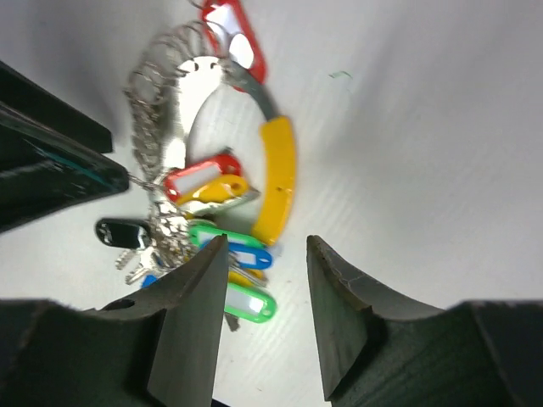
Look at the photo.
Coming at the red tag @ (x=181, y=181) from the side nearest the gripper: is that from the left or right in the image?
right
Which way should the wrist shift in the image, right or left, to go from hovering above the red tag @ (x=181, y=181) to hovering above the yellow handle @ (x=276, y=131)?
right
